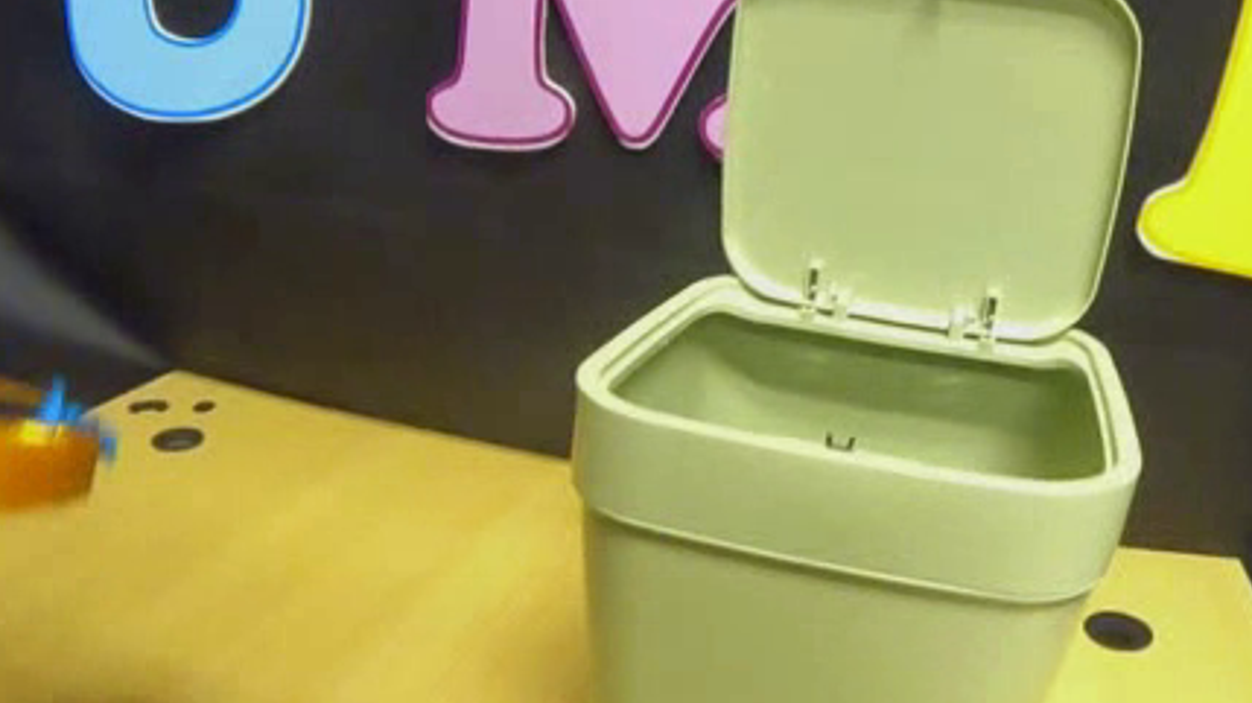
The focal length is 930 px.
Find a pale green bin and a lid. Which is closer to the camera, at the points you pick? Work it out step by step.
Pale green bin: at (850, 418), depth ≈ 49.5 cm
Lid: at (929, 68), depth ≈ 40.9 cm
Comparison: 40.9 < 49.5
Closer: lid
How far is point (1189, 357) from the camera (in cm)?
62.0
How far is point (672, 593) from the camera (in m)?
0.317
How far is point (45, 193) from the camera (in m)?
0.700
